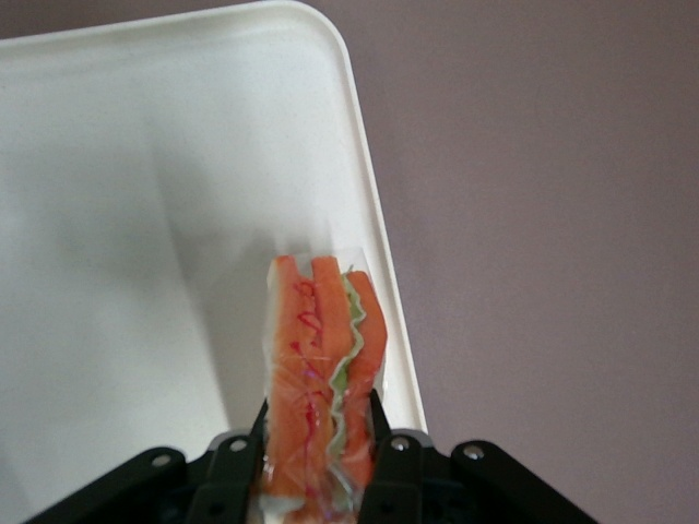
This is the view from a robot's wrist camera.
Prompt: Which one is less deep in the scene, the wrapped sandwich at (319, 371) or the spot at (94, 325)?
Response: wrapped sandwich at (319, 371)

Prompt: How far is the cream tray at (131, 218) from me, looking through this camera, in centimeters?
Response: 22.7

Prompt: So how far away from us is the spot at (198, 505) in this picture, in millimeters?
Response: 80

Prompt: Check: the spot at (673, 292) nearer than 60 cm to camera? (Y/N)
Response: Y

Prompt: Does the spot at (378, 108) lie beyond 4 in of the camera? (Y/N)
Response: Y

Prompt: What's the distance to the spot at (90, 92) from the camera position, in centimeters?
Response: 21.9

